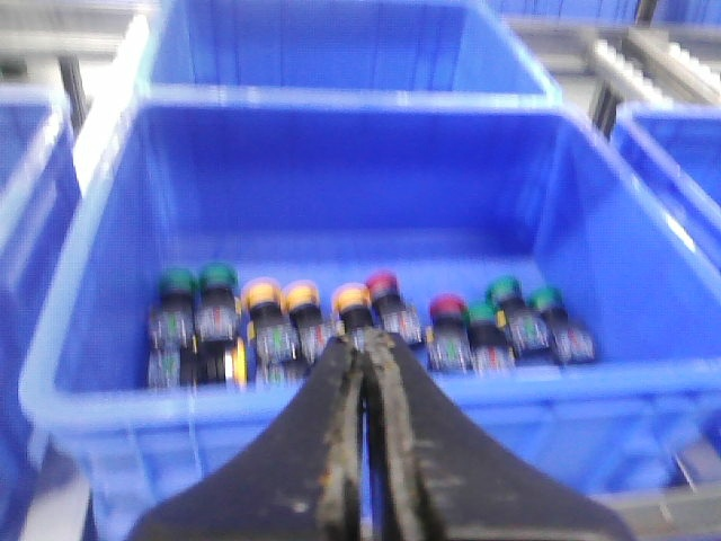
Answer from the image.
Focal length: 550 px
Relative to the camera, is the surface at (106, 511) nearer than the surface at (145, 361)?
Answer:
Yes
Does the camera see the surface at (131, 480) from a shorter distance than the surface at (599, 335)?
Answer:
Yes
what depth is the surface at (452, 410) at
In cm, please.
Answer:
8.2 centimeters
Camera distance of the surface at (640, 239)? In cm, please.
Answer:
44.4 centimeters
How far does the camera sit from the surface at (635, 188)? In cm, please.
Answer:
45.8 centimeters
